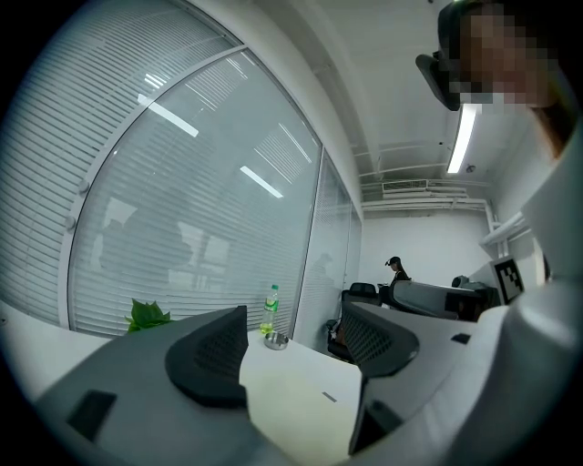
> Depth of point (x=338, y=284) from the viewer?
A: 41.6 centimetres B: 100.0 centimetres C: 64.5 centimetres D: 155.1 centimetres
D
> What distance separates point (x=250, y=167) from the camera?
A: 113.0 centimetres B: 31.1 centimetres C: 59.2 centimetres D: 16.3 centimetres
C
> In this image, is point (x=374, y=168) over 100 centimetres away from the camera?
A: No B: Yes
B
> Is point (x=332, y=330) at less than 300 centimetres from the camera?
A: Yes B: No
A
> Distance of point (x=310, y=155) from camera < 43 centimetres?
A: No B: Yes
A
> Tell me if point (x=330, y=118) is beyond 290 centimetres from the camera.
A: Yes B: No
B
